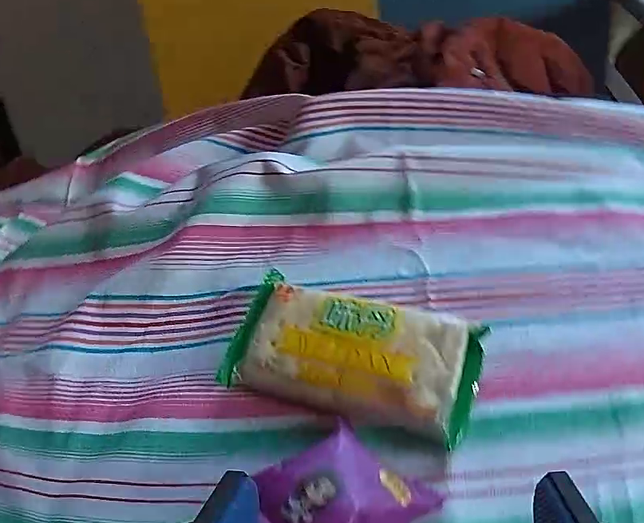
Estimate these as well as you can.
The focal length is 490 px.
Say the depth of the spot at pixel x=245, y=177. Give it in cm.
27.8

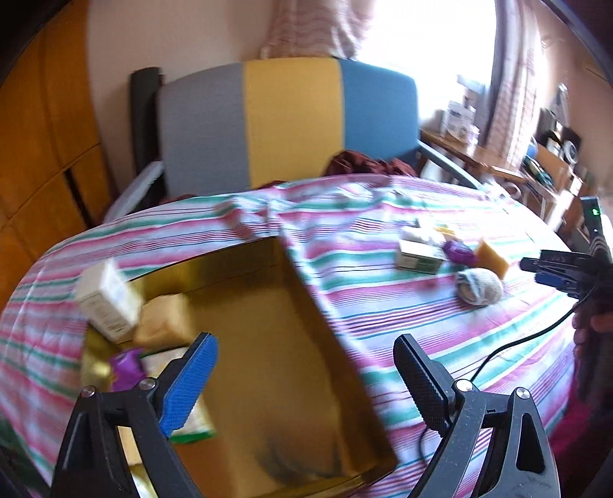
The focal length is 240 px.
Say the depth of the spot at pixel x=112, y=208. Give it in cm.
52.8

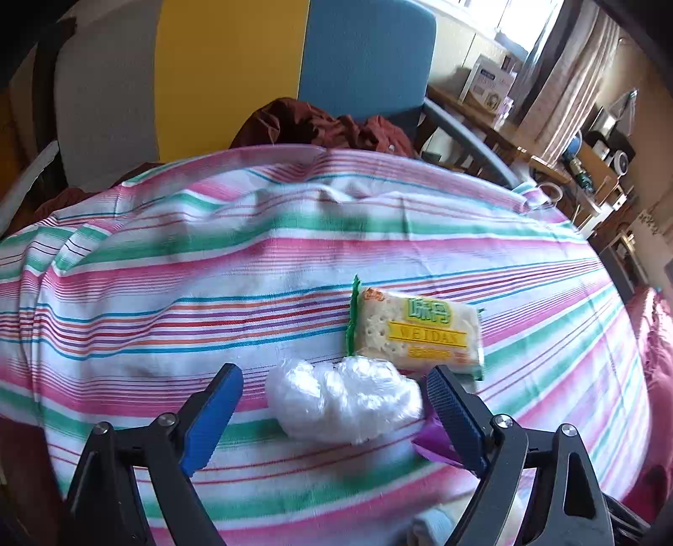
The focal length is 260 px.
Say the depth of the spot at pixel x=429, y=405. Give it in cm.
15.1

